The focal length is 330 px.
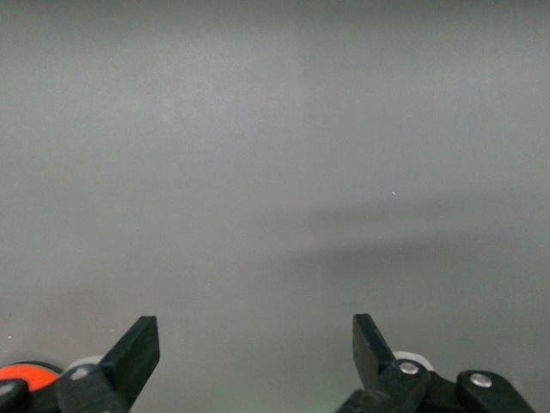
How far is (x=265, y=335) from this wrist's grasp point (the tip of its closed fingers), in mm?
464

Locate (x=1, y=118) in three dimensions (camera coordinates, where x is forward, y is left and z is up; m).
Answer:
(0.515, 0.430, 0.143)

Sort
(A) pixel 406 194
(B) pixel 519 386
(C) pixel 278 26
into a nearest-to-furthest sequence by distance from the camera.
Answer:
(C) pixel 278 26
(A) pixel 406 194
(B) pixel 519 386

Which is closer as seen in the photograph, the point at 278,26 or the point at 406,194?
the point at 278,26

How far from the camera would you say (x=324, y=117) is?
1.706 feet

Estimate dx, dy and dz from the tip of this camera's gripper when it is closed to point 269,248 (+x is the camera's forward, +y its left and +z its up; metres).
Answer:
(0.399, 0.004, -0.002)

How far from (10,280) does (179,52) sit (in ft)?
1.57

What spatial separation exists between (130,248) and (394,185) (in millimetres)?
453

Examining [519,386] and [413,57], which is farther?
[519,386]

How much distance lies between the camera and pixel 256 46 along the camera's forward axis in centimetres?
49.7

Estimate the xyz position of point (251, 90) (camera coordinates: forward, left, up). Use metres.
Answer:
(0.510, 0.040, 0.183)

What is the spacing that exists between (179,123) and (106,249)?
0.25m

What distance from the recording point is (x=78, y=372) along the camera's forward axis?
10.6 centimetres

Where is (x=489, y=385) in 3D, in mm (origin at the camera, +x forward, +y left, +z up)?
(93, -60, -49)

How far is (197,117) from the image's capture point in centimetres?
51.8

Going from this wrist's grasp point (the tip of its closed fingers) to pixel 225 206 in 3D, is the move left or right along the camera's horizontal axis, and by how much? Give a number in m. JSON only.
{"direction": "left", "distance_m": 0.075}

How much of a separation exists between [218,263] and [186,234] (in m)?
0.07

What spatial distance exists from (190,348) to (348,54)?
1.848ft

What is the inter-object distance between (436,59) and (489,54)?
0.08m

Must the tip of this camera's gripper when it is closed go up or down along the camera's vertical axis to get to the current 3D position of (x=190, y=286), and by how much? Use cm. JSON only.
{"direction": "down", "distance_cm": 7.1}

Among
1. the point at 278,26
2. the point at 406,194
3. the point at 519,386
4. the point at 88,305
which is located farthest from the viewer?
the point at 519,386

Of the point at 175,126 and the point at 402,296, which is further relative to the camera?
the point at 402,296

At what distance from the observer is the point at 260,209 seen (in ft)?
1.80

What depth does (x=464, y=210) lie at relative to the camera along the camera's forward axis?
0.55 m

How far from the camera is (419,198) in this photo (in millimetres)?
549

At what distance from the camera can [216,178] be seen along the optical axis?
538 millimetres

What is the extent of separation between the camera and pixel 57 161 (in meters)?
0.53
